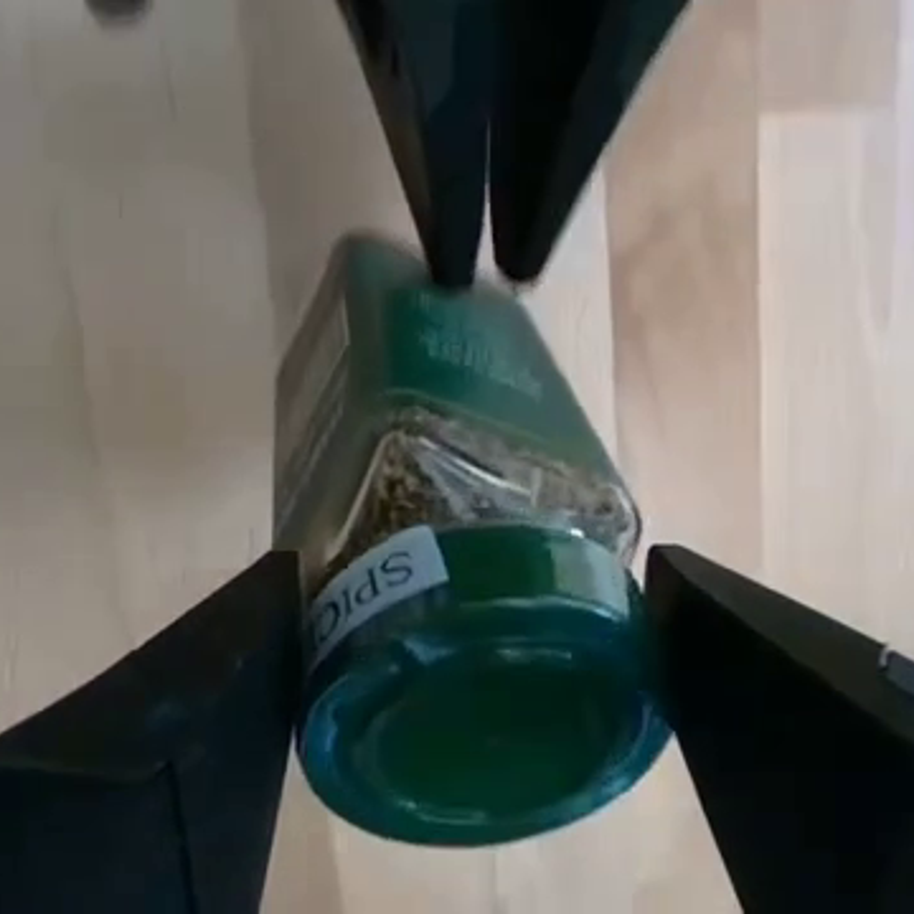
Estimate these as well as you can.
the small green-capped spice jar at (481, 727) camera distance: 9.2 centimeters
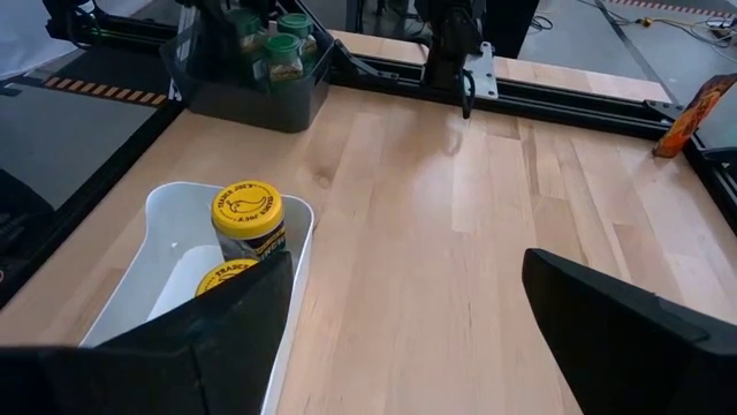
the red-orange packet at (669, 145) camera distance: 51.3 centimeters
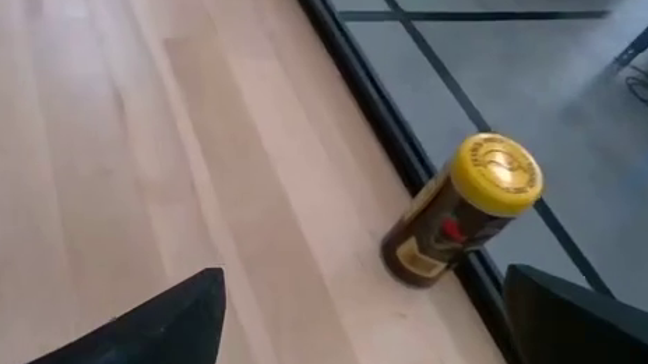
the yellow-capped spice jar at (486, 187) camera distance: 23.0 centimeters
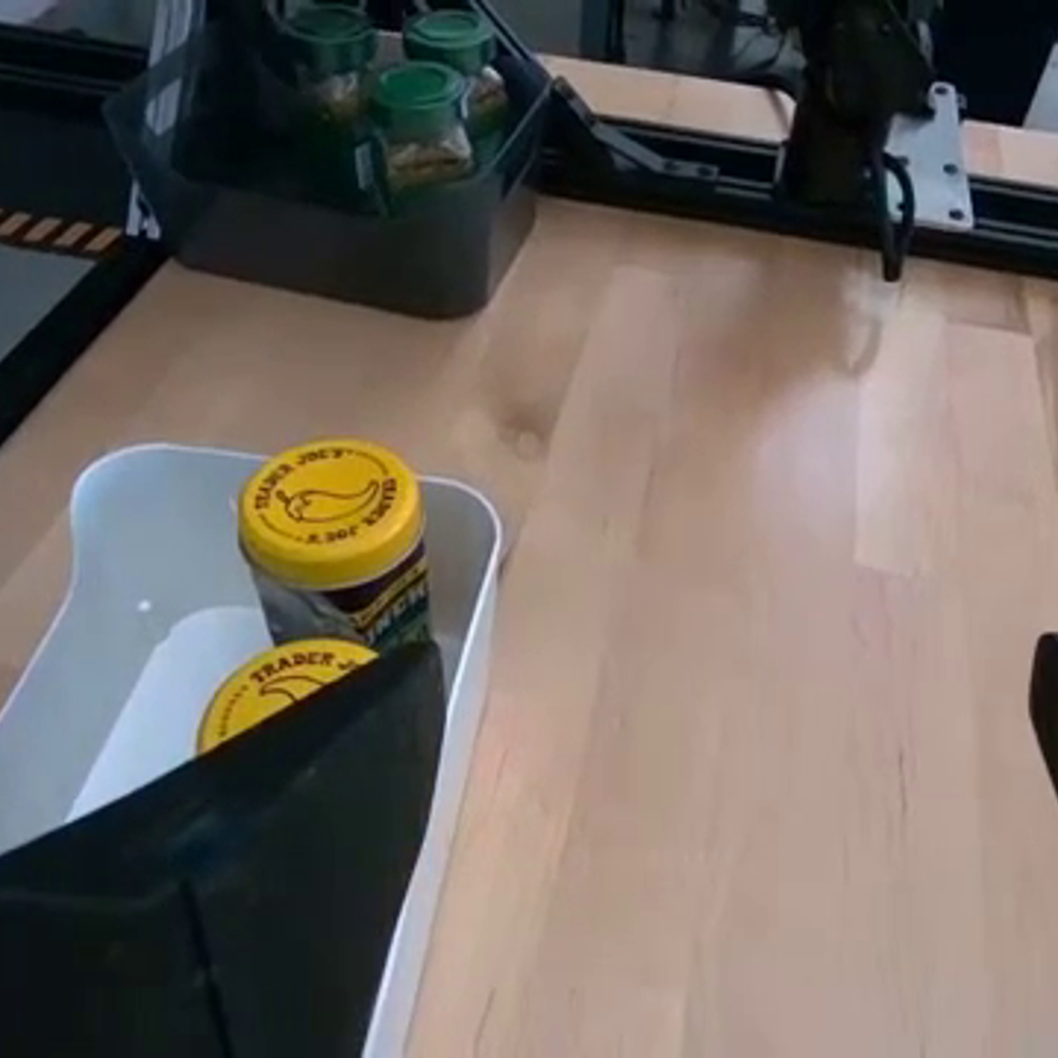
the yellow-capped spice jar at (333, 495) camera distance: 26.1 centimeters
